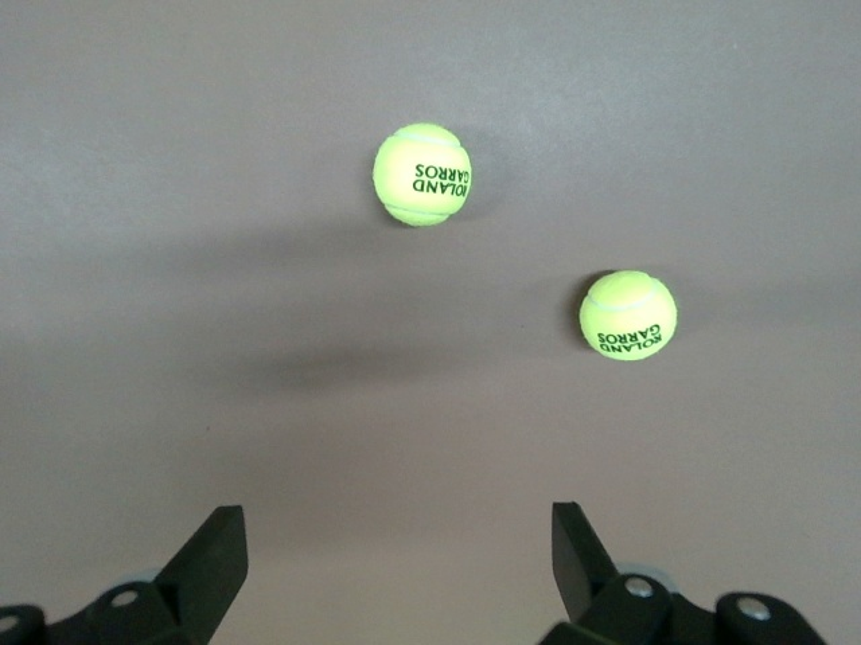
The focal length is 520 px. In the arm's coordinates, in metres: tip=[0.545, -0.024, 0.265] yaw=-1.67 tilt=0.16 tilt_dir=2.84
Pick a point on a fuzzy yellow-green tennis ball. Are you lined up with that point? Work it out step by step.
Fuzzy yellow-green tennis ball: at (423, 171)
Spot straight below the gripper: (427, 308)
Error right in the picture ≈ 0.000 m
Error up in the picture ≈ 0.107 m
Picture right, in the arm's axes = (cos(yaw), sin(yaw)) = (cos(-1.67), sin(-1.67)) = (-0.099, -0.995)
Picture up, in the arm's axes = (-sin(yaw), cos(yaw)) = (0.995, -0.099)
Move = error right × picture right + error up × picture up = 0.000 × (-0.099, -0.995) + 0.107 × (0.995, -0.099) = (0.106, -0.011) m
Target = tip + move = (0.545, -0.024) + (0.106, -0.011) = (0.651, -0.035) m
Length of the move = √(0.106² + (-0.011)²) = 0.107 m
Lined up (within 0.02 m)? 0.107 ≥ 0.02, so no
